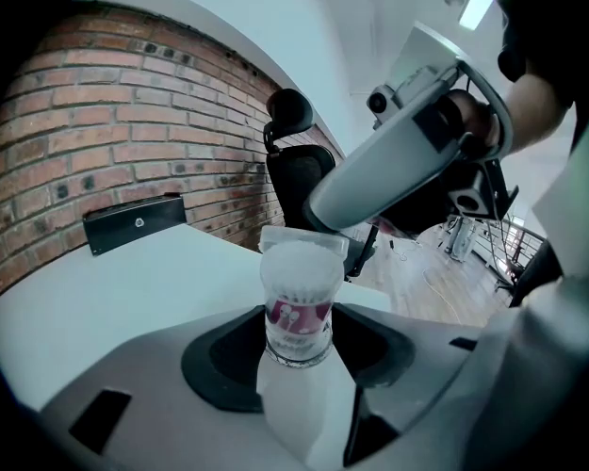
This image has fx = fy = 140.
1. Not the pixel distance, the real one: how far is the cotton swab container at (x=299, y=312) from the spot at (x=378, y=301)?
13.3 cm
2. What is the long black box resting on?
The white table
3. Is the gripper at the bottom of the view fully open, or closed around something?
It is closed around a clear plastic container.
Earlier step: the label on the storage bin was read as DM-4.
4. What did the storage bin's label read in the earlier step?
DM-4
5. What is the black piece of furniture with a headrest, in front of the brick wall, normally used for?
Sitting on
